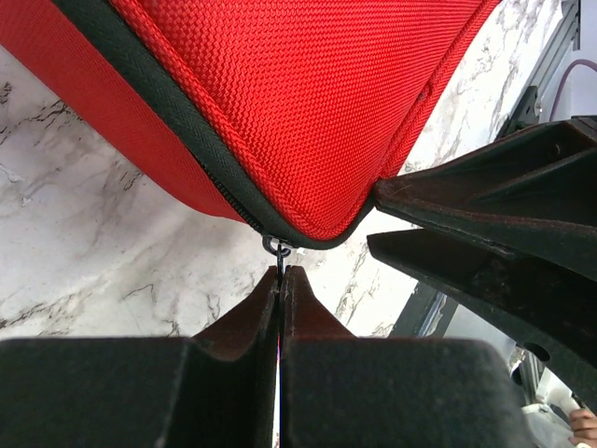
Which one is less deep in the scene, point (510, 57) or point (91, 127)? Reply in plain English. Should be point (91, 127).
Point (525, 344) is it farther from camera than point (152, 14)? Yep
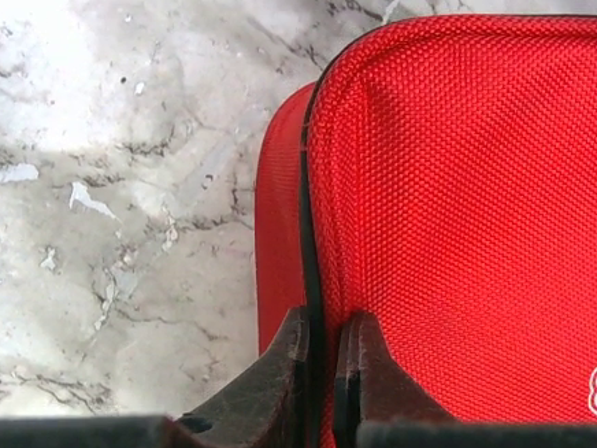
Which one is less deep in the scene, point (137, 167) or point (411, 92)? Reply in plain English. Should be point (411, 92).
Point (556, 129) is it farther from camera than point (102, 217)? Nope
